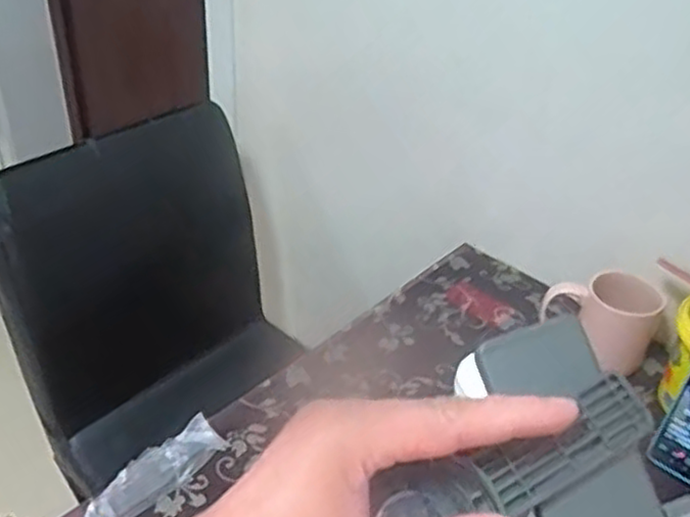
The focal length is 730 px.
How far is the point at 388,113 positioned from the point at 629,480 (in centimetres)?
100.9

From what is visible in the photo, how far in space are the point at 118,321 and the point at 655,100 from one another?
94.8cm

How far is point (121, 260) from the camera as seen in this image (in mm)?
1250

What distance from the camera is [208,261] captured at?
1.349 m

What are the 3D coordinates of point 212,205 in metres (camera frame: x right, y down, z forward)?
(-0.238, -0.094, 1.305)

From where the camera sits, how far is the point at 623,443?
0.246 meters

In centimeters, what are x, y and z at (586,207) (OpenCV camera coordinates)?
(34.5, -7.2, 103.3)

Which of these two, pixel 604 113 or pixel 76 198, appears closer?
pixel 604 113

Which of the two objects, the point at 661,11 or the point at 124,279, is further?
the point at 124,279

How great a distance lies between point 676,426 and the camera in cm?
76.0

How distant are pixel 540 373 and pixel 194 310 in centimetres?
119.0

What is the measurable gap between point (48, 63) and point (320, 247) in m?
1.664

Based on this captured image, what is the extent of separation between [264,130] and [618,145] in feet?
2.052

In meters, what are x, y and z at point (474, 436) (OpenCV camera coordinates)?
(0.042, 0.058, 0.237)

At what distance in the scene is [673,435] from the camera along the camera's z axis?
2.494 feet

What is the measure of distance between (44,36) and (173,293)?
150.2 centimetres

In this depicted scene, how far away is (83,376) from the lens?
1.304 m

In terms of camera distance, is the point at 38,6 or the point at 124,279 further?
the point at 38,6

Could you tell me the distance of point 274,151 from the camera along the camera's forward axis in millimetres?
1326

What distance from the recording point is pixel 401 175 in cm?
119.8

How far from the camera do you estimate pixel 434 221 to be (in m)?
1.155

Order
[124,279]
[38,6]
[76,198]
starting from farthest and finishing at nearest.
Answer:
[38,6]
[124,279]
[76,198]

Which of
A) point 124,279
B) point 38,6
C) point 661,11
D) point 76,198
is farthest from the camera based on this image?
point 38,6
